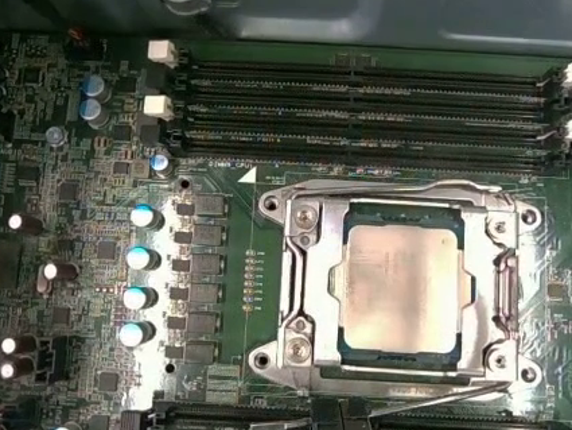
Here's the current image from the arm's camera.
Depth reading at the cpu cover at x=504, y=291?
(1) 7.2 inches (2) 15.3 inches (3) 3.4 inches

1

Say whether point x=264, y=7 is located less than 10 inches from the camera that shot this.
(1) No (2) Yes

2

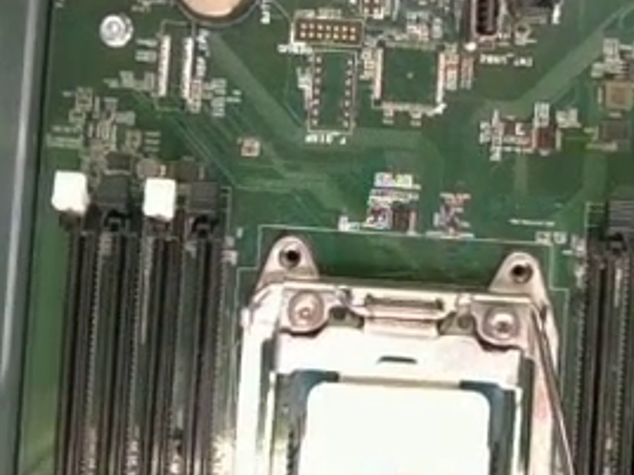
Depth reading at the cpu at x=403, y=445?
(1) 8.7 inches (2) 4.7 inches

1

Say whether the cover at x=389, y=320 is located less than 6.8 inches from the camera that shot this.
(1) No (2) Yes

1

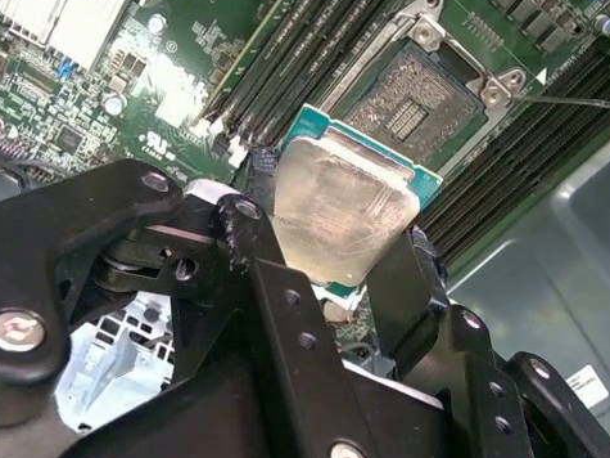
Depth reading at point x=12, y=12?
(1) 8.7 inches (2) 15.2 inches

1

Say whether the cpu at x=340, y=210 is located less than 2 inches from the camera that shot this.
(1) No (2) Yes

1

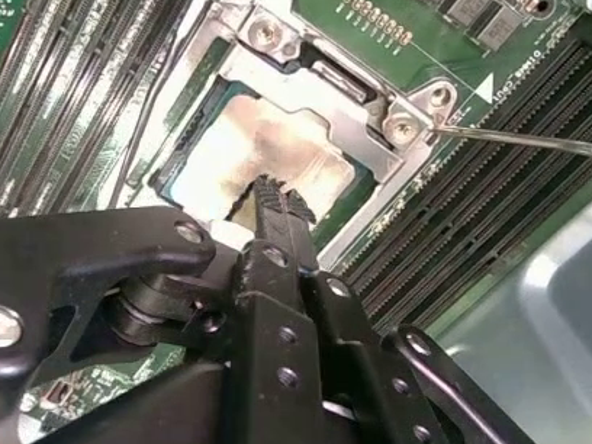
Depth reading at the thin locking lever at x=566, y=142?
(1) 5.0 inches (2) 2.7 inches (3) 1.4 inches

1

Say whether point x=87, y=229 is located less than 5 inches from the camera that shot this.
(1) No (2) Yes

2

